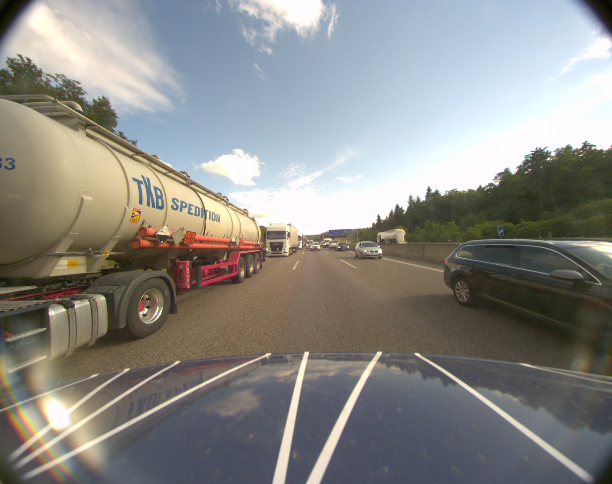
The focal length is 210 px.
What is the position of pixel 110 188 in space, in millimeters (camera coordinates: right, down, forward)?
(-2998, -841, 3271)

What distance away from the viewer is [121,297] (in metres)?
3.23

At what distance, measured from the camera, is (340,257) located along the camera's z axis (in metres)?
22.2

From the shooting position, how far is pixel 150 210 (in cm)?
405

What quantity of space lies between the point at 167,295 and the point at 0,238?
87.6 inches

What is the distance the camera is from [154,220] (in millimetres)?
4156

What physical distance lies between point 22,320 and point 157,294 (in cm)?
165

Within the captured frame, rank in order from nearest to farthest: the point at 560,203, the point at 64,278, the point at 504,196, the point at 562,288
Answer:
the point at 562,288 → the point at 64,278 → the point at 560,203 → the point at 504,196

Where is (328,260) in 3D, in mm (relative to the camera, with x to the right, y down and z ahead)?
(1849, 1377, 18774)

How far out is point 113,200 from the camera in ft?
10.9

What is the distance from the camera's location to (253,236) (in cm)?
1112

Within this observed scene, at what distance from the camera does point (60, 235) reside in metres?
2.72

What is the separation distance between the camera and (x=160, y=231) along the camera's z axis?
435cm

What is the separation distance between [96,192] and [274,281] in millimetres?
7044

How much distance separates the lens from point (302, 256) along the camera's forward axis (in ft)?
83.8

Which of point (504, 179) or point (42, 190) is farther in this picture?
point (504, 179)

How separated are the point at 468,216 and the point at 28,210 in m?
98.3

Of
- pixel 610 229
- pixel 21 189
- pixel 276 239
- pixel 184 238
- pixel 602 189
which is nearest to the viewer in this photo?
pixel 21 189

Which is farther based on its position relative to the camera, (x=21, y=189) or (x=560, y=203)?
(x=560, y=203)

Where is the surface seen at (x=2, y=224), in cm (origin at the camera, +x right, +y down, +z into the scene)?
(-336, -22, 237)

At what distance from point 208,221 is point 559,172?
9806cm

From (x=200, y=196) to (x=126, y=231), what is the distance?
377 cm

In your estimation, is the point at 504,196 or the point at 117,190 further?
the point at 504,196
